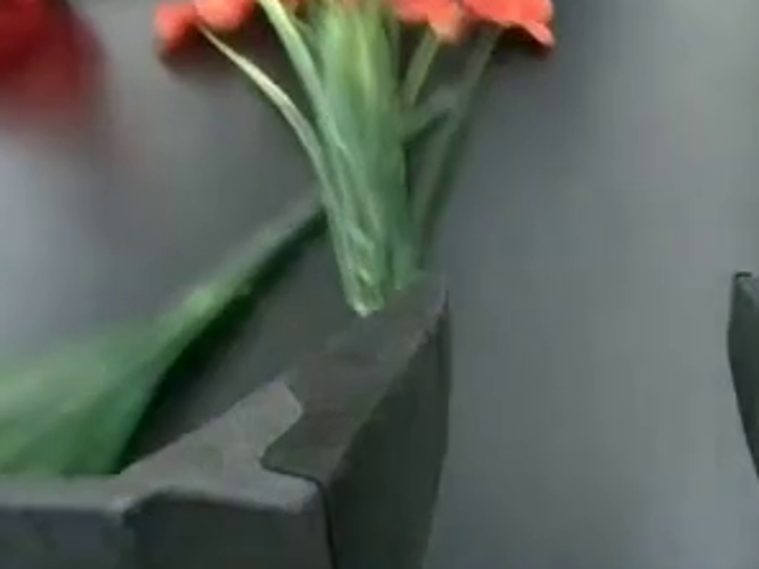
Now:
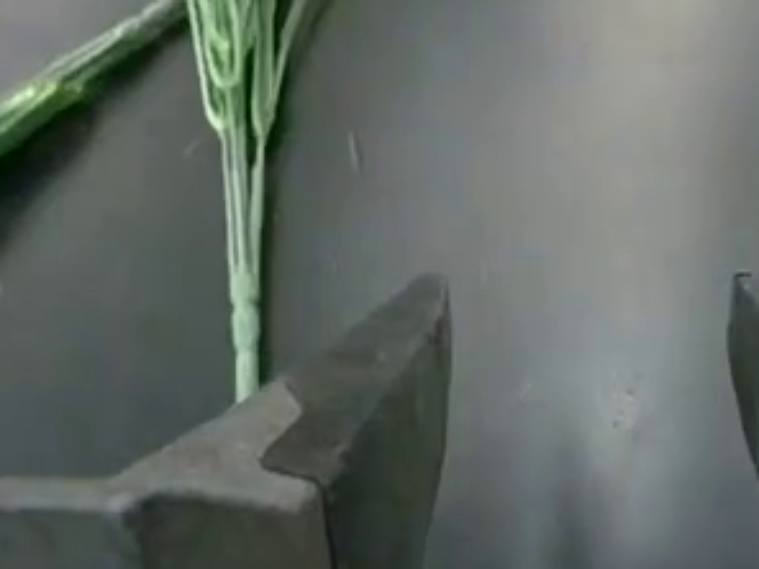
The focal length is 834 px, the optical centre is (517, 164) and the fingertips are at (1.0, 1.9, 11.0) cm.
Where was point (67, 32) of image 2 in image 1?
[225, 239]
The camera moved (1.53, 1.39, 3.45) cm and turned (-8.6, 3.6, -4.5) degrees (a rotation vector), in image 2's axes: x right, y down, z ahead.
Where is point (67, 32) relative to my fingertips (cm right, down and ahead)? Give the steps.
In image 1: (225, 239)
Lens distortion: small
With the camera's turn undone = (225, 239) rotated by (8.6, -3.6, 4.5) degrees = (165, 88)
Parallax in x = 165 - 67 = 98 px
Pixels from centre = 165 - 517 = -352 px
Depth = (focal length × move right - pixels from centre × move ahead) / parallax = (834 × 1.53 - (-352) × 3.45) / 98 = (1276.02 - (-1214.4)) / 98 = 2490.42 / 98 = 25.4 cm
Right of the camera = (x - centre x) × depth / focal length = (67 - 517) × 25.4 / 834 = -13.7 cm
Down from the camera = (y - centre y) × depth / focal length = (32 - 164) × 25.4 / 834 = -4.0 cm
Offset = (right, down, depth) - fingertips = (-13.7, -4.0, 25.4) - (1.0, 1.9, 11.0) = (-14.7, -5.9, 14.4) cm
Between the fingers? no
